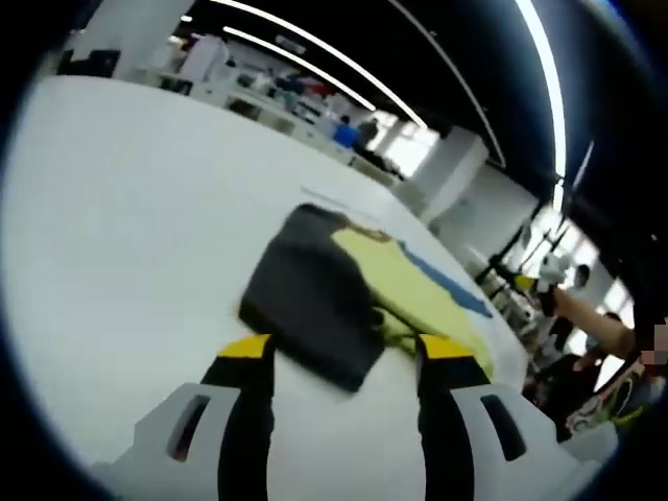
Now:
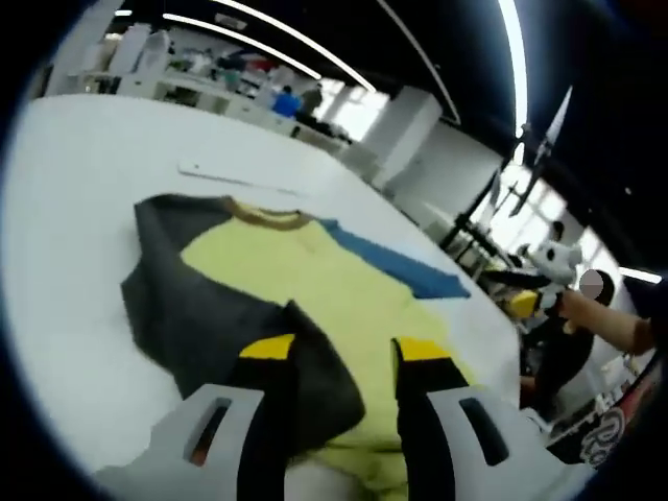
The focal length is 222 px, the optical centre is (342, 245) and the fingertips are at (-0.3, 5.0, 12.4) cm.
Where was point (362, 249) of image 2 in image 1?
[423, 267]
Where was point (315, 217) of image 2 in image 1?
[392, 237]
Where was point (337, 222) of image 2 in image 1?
[405, 244]
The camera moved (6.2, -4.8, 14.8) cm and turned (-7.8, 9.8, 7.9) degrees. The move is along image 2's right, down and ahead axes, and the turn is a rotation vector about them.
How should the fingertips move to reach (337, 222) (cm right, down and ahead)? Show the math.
Same point in image 1: (405, 244)
Lens distortion: too large to triangulate
Depth by eye ≈ 37.1 cm
Right of the camera = (x - centre x) * depth / focal length = (337 - 342) * 37.1 / 222 = -0.8 cm
Down from the camera = (y - centre y) * depth / focal length = (222 - 245) * 37.1 / 222 = -3.8 cm
From the fingertips = (right, down, depth) - fingertips = (-0.8, -3.8, 37.1) - (-0.3, 5.0, 12.4) = (-0.5, -8.8, 24.7) cm
Between the fingers? no
